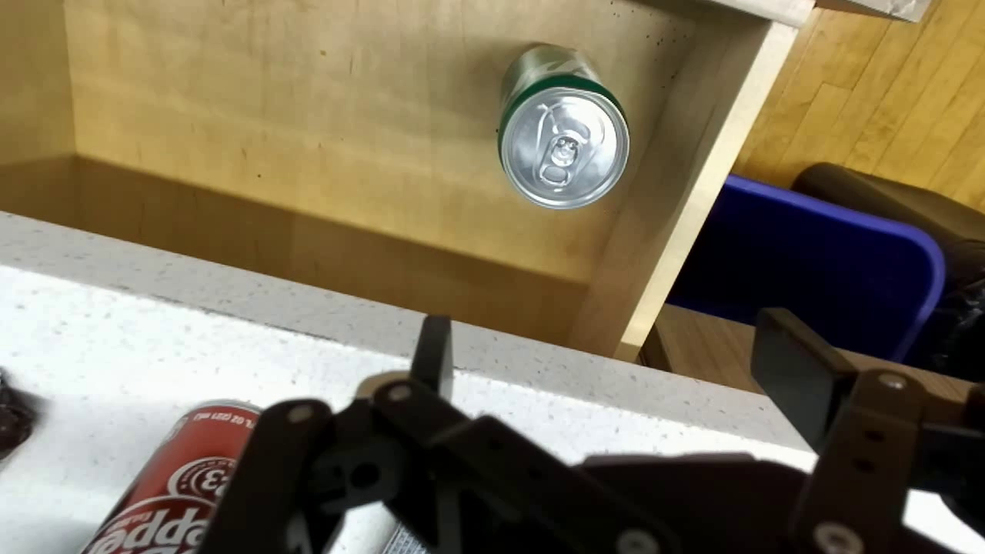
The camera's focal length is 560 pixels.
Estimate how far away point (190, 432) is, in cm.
22.9
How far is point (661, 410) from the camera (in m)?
0.244
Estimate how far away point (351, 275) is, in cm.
38.6
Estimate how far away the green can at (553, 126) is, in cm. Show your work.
Real span ≈ 5.1 cm
Endpoints: (501, 123), (628, 132)
Apparent span = sqrt((628 - 501)^2 + (132 - 123)^2) = 127 px
Distance = focal length * real span / apparent span = 560 * 5.1 / 127 = 22.5 cm
